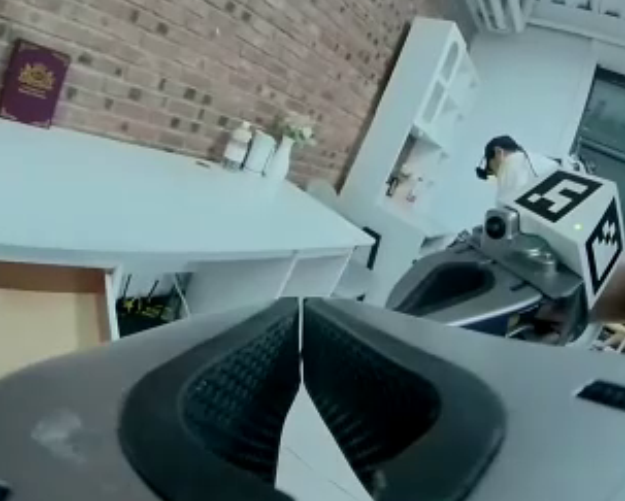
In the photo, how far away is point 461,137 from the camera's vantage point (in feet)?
8.080

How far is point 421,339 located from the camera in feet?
0.271

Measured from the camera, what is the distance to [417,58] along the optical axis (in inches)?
59.69

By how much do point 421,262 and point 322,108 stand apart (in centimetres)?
141.1

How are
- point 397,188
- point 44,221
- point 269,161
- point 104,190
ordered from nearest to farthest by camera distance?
point 44,221, point 104,190, point 269,161, point 397,188

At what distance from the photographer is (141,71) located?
2.570 ft

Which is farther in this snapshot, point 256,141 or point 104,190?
point 256,141

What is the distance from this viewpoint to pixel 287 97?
1266 millimetres

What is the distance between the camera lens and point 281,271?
99.0cm

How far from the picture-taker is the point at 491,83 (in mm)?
2294

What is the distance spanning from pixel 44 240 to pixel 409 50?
6.253ft

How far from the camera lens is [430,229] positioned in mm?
1756

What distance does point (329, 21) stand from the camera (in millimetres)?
1155

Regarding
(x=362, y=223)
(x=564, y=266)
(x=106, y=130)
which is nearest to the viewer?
(x=564, y=266)

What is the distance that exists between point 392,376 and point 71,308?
0.727 meters

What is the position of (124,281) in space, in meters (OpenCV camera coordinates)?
(-0.722, 0.155, 1.140)

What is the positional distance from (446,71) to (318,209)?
48.71 inches

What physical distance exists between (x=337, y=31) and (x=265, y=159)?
0.728 m

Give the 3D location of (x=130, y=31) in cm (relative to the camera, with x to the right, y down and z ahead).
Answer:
(-55.6, -62.0, 68.3)

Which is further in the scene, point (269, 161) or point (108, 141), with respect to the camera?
point (269, 161)

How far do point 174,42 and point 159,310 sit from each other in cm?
108.6

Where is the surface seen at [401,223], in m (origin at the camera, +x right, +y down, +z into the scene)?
(0.470, -0.130, 1.647)
